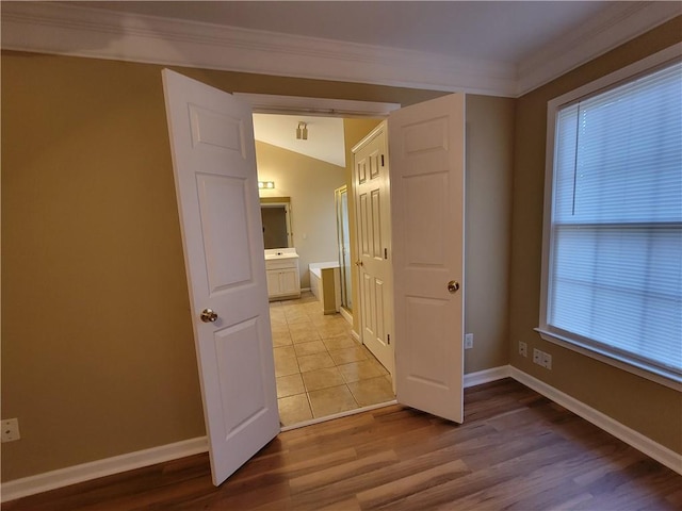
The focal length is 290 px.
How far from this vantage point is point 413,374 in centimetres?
203

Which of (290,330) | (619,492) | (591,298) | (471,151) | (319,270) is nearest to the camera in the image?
(619,492)

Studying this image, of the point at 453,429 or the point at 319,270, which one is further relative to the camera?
the point at 319,270

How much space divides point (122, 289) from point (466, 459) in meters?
2.16

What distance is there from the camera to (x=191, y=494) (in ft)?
4.95

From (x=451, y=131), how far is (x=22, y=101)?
2.20 m

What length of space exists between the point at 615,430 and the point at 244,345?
7.45ft

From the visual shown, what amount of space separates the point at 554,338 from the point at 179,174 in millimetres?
2527

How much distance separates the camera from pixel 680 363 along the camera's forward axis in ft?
4.75

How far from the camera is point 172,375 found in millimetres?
1723

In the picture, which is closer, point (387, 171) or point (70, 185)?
point (70, 185)

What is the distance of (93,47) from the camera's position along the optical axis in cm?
147

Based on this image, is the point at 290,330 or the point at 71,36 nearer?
the point at 71,36

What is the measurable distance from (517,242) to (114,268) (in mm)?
2739

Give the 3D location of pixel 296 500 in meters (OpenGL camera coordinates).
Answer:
(-0.22, -1.23, -1.45)

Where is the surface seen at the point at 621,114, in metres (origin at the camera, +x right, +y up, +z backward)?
(1.56, 0.79, -1.61)

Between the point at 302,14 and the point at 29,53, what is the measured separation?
1.34 metres

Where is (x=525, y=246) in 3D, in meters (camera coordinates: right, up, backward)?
(1.42, 0.07, -2.22)

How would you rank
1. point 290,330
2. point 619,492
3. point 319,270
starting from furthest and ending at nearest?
point 319,270, point 290,330, point 619,492

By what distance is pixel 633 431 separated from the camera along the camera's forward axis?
1.65 metres

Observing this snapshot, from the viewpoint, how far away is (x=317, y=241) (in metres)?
5.94

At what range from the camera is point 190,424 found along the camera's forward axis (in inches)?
70.2

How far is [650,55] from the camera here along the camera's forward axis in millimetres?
1457
